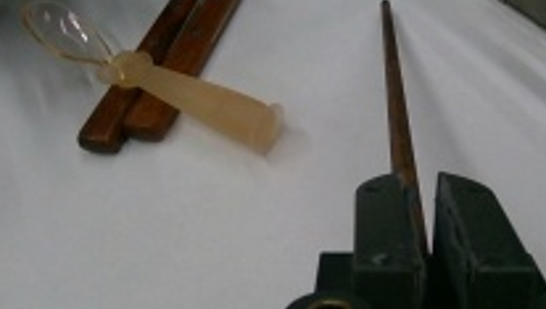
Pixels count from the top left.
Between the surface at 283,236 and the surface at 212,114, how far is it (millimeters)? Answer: roughly 57 millimeters
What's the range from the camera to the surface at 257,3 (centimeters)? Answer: roughly 29.8 centimeters
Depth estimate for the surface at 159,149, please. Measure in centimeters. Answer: roughly 24.6 centimeters
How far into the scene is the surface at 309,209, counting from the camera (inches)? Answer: roughly 8.2 inches
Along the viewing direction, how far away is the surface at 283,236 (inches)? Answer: roughly 8.0 inches
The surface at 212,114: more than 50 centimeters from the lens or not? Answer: no
